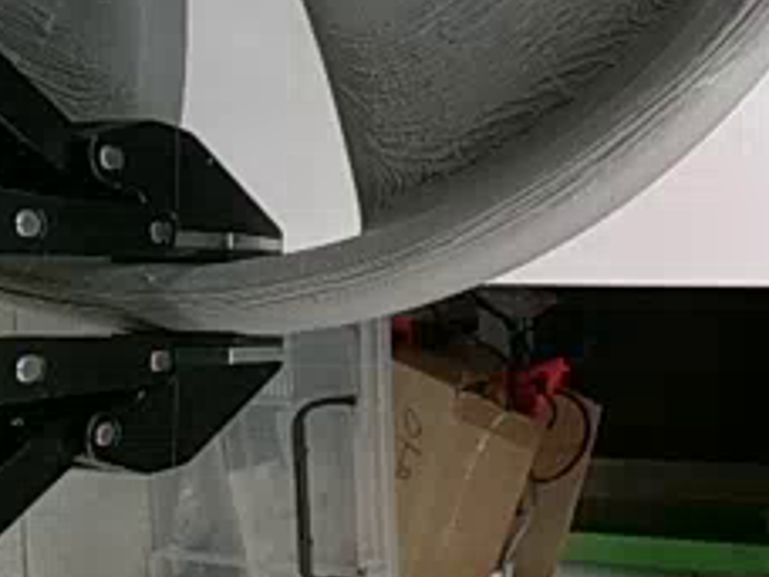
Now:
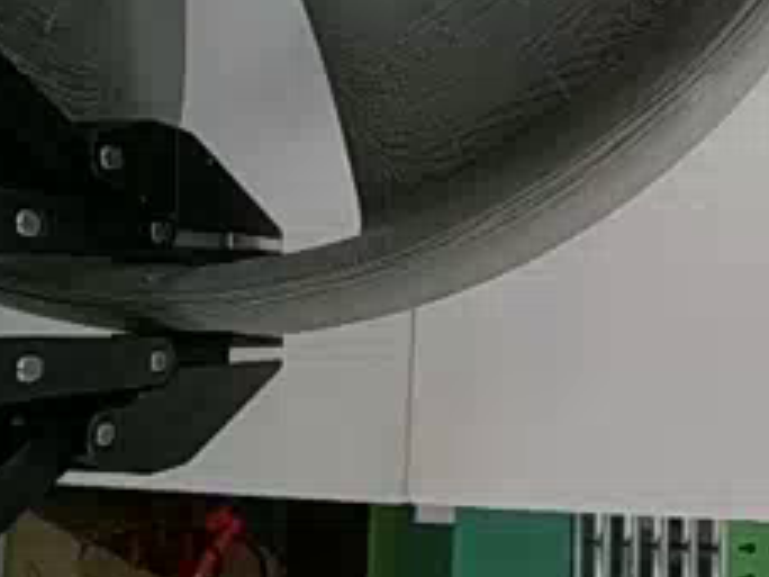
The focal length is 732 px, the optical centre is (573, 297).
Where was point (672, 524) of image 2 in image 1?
out of view
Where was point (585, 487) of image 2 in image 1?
out of view
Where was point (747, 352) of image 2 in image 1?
out of view
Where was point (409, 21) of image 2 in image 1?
moved
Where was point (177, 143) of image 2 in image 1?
on the gripper
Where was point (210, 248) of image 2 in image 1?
on the gripper
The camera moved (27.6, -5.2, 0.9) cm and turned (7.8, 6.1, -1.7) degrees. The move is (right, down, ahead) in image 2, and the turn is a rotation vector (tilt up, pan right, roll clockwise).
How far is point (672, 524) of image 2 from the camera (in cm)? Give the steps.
Same point in image 1: out of view, so can't triangulate
Depth by eye ~ 102.1 cm
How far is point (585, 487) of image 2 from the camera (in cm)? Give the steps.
Same point in image 1: out of view, so can't triangulate
Depth by eye ~ 35.5 cm
